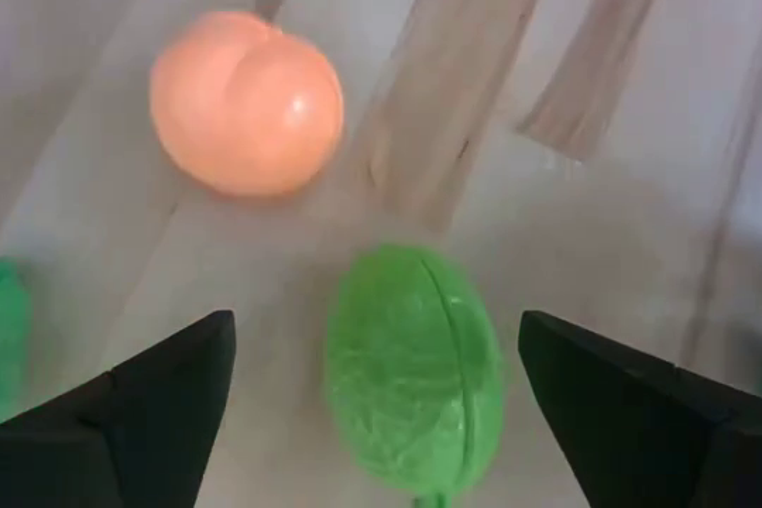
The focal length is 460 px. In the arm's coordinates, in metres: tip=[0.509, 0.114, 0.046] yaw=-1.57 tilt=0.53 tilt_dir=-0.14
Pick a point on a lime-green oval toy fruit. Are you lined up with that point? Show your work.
Lime-green oval toy fruit: at (414, 370)
Where the gripper would land: (386, 333)
Offset right in the image ≈ 0.007 m
Offset up in the image ≈ -0.009 m
Image right, in the arm's axes = (cos(yaw), sin(yaw)) = (cos(-1.57), sin(-1.57)) = (0.001, -1.000)
Image up, in the arm's axes = (-sin(yaw), cos(yaw)) = (1.000, 0.001)
Move = offset right * image right + offset up * image up = 0.007 * (0.001, -1.000) + (-0.009) * (1.000, 0.001) = (-0.009, -0.007) m
Goal = tip + move = (0.509, 0.114) + (-0.009, -0.007) = (0.500, 0.107) m
Length of the move = sqrt((-0.009)^2 + (-0.007)^2) = 0.011 m
Lined up (within 0.02 m)? 0.011 < 0.02, so yes
